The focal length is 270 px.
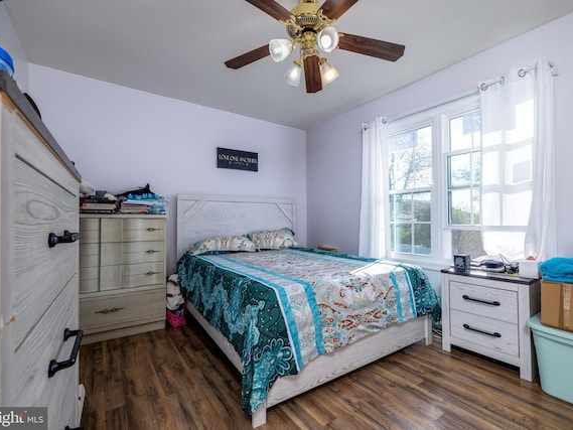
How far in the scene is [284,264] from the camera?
2.50m

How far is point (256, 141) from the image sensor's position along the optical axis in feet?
13.5

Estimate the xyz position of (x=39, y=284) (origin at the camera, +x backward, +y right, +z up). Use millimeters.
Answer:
(-629, -540, -153)

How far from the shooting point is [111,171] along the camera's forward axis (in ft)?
10.2

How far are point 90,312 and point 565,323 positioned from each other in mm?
3559

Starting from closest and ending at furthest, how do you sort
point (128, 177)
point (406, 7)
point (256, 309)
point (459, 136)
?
point (256, 309) < point (406, 7) < point (459, 136) < point (128, 177)

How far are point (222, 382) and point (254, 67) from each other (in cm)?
268

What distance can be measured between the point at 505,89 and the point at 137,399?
351cm

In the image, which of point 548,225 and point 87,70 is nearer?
point 548,225

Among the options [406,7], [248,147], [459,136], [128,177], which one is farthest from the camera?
[248,147]

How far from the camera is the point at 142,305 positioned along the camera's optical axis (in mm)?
2747

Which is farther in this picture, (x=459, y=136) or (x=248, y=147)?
(x=248, y=147)

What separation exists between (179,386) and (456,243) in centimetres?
266

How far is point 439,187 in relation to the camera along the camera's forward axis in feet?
8.92

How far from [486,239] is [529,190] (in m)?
0.49

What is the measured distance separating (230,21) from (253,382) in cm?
242

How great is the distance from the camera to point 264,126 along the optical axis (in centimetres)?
418

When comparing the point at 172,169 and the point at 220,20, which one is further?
the point at 172,169

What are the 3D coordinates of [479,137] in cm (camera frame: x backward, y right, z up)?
(-244, 179, 72)

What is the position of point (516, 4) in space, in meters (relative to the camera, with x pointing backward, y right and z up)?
(-1.81, 1.59, 1.46)

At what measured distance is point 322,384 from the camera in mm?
1796

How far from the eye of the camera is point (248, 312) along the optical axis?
62.1 inches

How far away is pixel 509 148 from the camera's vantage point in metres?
2.14
